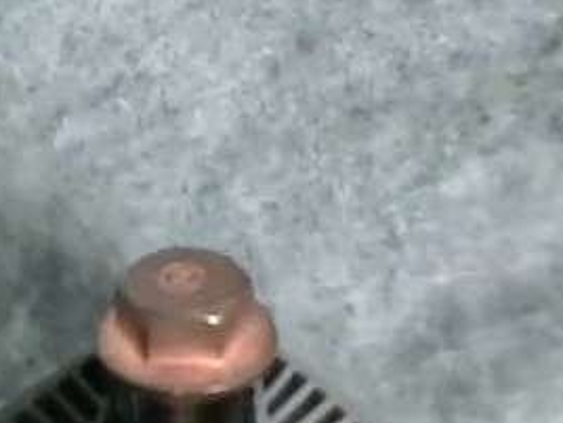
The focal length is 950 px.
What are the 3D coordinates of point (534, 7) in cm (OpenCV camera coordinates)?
(4.4, -3.6, 17.3)

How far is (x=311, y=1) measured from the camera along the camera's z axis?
0.175 metres

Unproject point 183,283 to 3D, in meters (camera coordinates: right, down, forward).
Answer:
(-0.012, 0.009, 0.115)

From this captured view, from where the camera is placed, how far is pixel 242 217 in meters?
0.169

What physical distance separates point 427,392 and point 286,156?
0.047 m

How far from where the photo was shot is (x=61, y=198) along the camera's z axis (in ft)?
0.563

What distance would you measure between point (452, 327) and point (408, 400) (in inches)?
0.57

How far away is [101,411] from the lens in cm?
11.2

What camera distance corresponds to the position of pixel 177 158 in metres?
0.172

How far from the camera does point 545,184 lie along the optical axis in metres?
0.168

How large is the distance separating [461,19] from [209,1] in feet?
0.150

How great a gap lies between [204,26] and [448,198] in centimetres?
5.4

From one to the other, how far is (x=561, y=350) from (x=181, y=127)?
76 mm

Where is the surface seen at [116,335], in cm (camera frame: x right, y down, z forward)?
(-2.0, 1.5, 11.2)

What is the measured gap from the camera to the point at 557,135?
0.169 m

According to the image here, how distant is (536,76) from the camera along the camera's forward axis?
17.1 centimetres

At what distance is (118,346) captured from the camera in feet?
0.367

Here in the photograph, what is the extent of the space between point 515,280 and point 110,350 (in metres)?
0.081
